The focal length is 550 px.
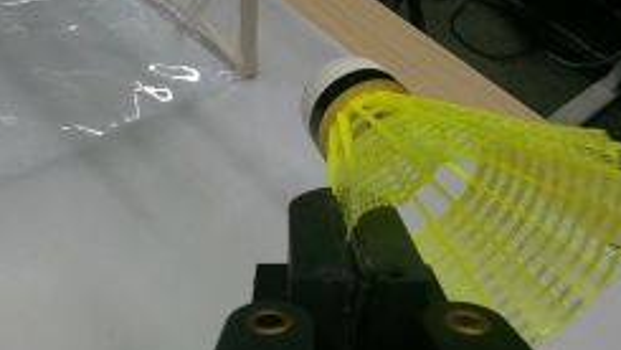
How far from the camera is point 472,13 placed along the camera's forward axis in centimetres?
164.8

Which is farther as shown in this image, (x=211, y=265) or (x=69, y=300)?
(x=211, y=265)

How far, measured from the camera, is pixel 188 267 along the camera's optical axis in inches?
10.01

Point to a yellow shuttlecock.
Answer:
(462, 186)

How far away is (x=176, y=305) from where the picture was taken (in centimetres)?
24.1

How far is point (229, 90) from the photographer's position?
0.338m

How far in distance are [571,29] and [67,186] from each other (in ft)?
5.613

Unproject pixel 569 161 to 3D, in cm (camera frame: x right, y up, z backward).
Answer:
(5.1, 0.3, -11.0)

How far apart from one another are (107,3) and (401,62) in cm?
21.2

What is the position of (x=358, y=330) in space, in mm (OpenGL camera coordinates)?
(7, -23, -79)

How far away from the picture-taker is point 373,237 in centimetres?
8.8

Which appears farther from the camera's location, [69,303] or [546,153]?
[69,303]

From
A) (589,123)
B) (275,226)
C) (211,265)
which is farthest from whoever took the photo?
(589,123)

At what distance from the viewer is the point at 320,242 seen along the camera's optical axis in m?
0.086

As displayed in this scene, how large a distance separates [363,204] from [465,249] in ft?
0.172

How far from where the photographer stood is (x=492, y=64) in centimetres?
150.8

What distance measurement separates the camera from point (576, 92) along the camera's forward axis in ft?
4.892

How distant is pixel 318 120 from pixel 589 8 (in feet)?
6.154
